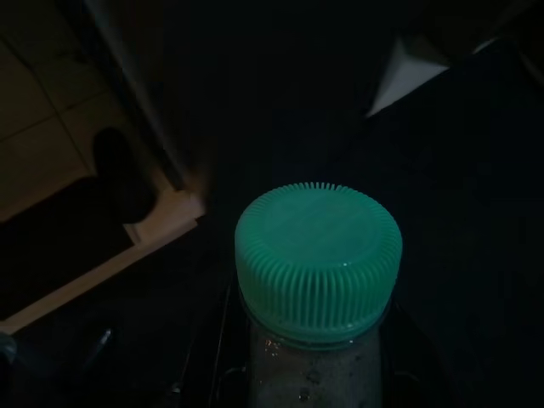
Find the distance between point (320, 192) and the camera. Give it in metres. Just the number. 0.080
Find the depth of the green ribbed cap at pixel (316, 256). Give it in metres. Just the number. 0.063
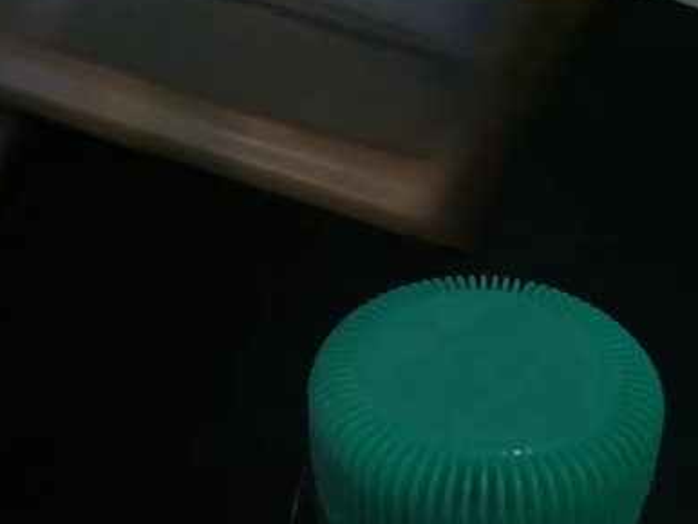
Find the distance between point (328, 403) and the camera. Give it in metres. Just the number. 0.069
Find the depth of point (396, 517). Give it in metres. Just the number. 0.061
